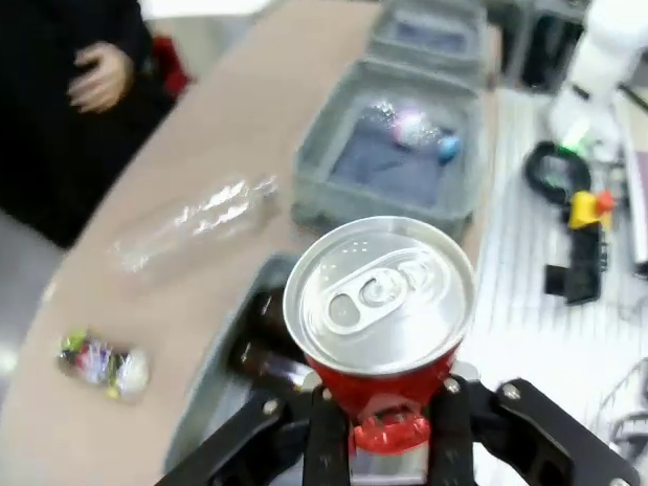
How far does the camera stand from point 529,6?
1.339m

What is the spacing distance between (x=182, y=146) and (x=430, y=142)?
42.4 centimetres

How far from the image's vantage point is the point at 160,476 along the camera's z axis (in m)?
0.361

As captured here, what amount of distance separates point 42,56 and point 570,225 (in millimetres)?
1029

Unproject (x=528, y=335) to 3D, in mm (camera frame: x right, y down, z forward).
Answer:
(340, 154, 558)

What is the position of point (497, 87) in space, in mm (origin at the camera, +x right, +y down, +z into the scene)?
(352, -315, 671)

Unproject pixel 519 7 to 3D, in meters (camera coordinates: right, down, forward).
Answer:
(0.953, -1.142, 1.420)

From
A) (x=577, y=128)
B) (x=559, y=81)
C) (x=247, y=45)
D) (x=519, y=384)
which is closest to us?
(x=519, y=384)

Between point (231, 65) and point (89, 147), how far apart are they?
35.0cm

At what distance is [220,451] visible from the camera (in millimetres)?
85

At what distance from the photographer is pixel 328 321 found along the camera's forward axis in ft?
0.285

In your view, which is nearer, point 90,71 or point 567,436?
point 567,436

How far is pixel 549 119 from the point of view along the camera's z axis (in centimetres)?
76.4

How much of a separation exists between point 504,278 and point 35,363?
0.782m

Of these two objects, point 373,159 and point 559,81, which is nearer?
point 373,159

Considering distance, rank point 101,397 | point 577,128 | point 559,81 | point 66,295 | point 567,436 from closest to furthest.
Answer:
point 567,436
point 101,397
point 66,295
point 577,128
point 559,81

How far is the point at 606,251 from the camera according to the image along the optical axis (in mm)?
495

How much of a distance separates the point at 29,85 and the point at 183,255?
43.8cm

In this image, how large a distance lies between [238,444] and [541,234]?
717 mm

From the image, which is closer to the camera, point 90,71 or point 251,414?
point 251,414

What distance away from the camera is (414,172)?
0.547 m

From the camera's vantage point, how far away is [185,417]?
1.118 feet

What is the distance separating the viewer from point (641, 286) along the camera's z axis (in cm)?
56.4
